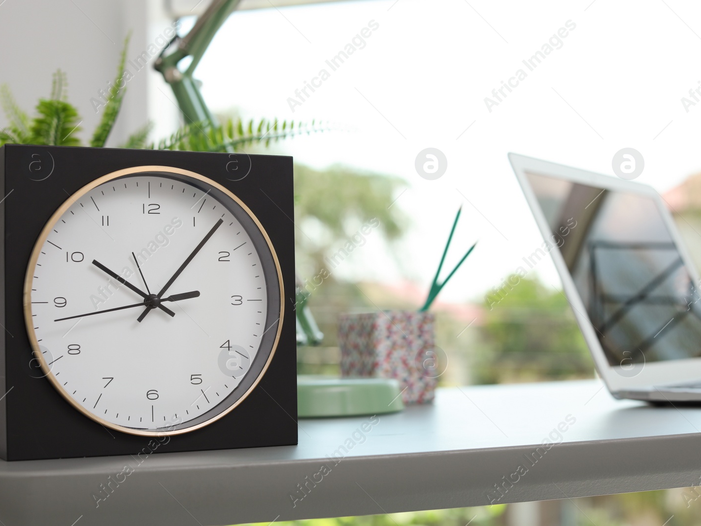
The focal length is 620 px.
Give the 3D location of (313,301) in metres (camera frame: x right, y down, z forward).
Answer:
(-0.29, 0.30, 4.79)

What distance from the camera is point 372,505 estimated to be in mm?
480

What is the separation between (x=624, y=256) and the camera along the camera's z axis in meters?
1.05

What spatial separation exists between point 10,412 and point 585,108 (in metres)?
2.86

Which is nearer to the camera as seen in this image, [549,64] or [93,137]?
[93,137]

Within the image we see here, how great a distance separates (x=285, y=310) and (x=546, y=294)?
4.80 m

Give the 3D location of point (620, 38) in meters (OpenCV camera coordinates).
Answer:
(1.17, -0.98, 2.72)

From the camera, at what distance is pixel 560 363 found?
4806 mm

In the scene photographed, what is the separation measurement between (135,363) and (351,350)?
58 cm

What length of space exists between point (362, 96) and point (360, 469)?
2.67 metres

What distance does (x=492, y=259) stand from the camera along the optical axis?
3.87 m

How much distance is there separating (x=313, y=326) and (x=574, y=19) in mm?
2253

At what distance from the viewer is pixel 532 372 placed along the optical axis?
15.9 feet

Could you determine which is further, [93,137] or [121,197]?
[93,137]

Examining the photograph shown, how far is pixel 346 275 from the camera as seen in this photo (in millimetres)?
4935

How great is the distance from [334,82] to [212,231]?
2187 mm

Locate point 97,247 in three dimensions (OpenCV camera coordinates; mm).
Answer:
(-224, -14, 541)

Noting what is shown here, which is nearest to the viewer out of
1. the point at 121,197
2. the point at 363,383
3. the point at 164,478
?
the point at 164,478

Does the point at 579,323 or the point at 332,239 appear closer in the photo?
the point at 579,323

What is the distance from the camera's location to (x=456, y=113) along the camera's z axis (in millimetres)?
3224

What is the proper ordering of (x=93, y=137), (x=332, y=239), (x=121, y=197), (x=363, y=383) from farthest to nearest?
1. (x=332, y=239)
2. (x=93, y=137)
3. (x=363, y=383)
4. (x=121, y=197)

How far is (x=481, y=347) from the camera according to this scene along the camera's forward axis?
195 inches

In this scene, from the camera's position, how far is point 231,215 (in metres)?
0.58
